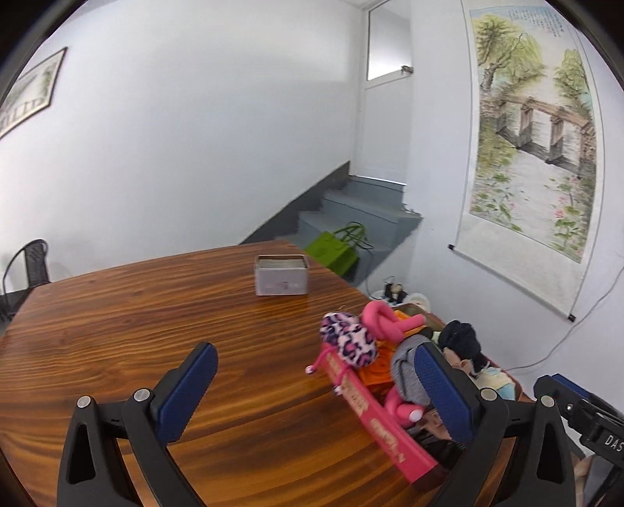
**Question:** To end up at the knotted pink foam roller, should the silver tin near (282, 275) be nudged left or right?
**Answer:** right

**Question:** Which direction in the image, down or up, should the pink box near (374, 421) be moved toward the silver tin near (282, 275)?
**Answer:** up

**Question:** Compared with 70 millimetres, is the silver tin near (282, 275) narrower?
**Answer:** No.

